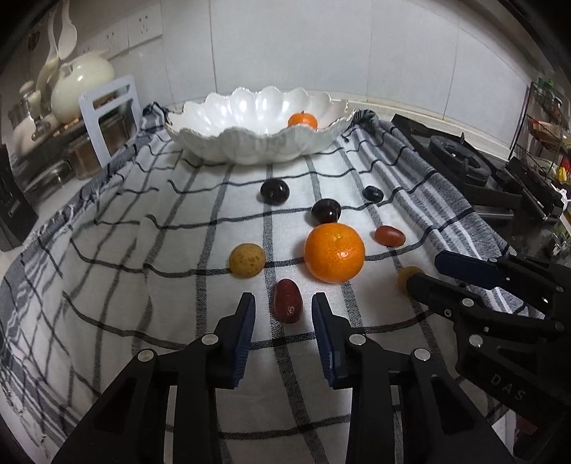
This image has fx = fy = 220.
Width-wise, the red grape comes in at 2 cm.
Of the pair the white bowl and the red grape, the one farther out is the white bowl.
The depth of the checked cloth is 15 cm.
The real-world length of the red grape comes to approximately 3 cm.
